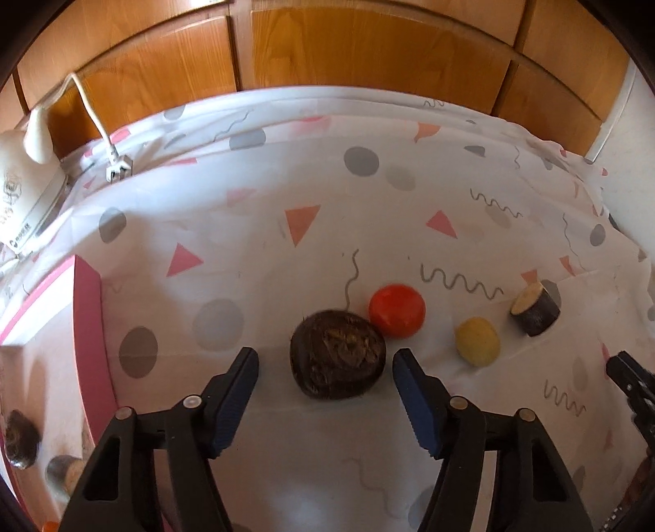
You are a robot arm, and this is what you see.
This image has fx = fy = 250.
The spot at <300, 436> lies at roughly 0.102 m from the camera.
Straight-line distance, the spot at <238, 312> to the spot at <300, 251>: 0.052 m.
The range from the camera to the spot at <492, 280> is 0.153 m.
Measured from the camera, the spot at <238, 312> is 0.131 m away.
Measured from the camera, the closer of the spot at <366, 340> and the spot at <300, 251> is the spot at <366, 340>.
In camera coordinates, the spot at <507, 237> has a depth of 0.175 m.
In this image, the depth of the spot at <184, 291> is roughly 0.134 m.
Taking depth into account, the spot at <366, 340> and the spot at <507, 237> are 0.169 m apart.
